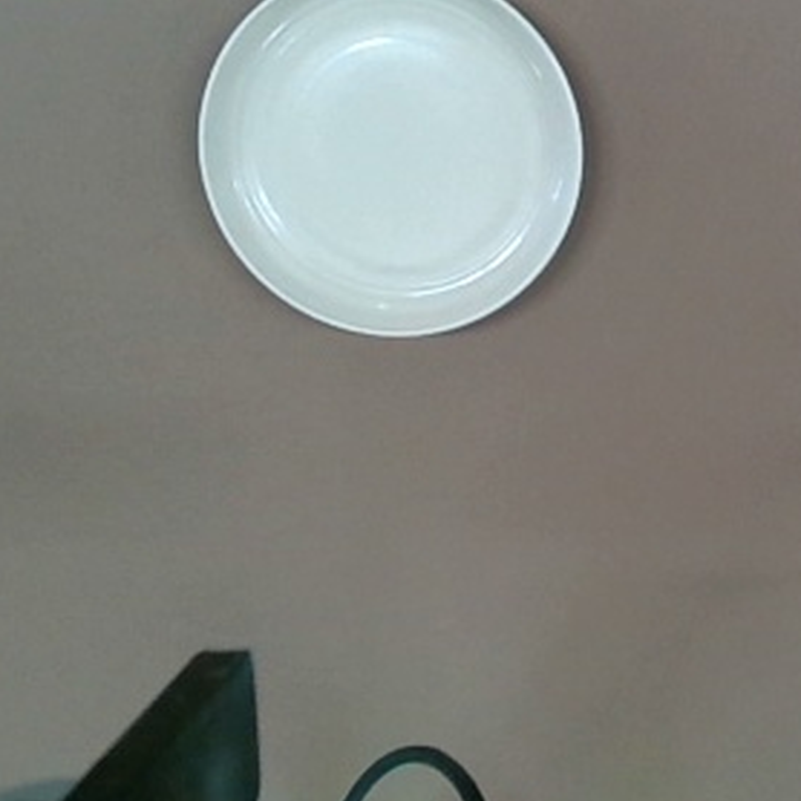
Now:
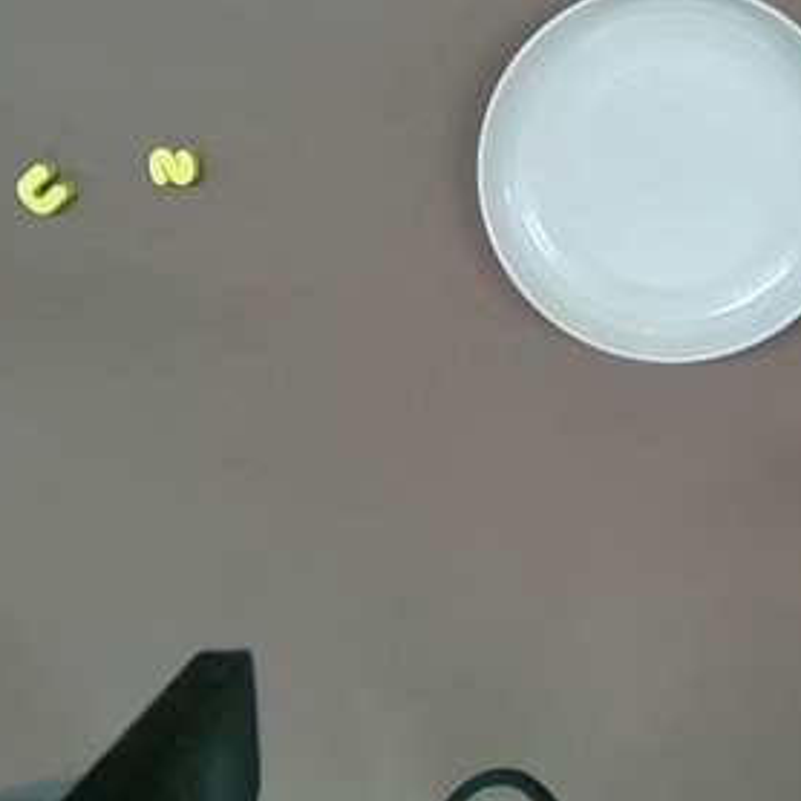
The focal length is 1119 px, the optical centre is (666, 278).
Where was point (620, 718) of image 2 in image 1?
[460, 698]
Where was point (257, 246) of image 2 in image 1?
[6, 289]
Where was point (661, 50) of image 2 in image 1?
[365, 34]
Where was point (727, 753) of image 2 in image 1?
[571, 713]
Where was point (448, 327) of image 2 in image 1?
[212, 338]
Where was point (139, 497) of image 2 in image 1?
out of view
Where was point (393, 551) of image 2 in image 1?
[202, 572]
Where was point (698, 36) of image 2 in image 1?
[398, 14]
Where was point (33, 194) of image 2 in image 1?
out of view
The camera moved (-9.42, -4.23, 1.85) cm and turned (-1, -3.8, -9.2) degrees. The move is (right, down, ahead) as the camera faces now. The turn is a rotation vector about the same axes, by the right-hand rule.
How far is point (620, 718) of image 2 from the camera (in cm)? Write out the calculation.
In image 1: (460, 698)
Lens distortion: small
With the camera's turn undone = (460, 698) rotated by (1, 3.8, 9.2) degrees = (475, 639)
Parallax in x = 475 - 620 = -145 px
Pixels from centre = 475 - 666 = -191 px
Depth = (focal length × move right - pixels from centre × move ahead) / parallax = (1119 × (-9.42) - (-191) × 1.85) / (-145) = (-10540.98 - (-353.35)) / (-145) = -10187.63 / (-145) = 70.3 cm
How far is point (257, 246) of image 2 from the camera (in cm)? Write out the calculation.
In image 1: (6, 289)
Lens distortion: too large to triangulate
Depth by eye ≈ 61.8 cm
